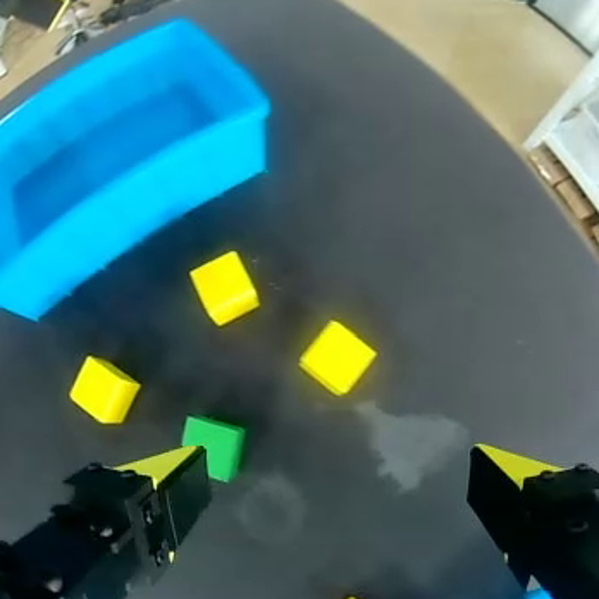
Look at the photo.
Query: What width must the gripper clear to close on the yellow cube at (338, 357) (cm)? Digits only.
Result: 3.2
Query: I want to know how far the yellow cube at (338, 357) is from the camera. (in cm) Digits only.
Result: 20.2
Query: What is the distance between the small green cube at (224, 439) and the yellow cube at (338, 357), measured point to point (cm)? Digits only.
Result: 7.8
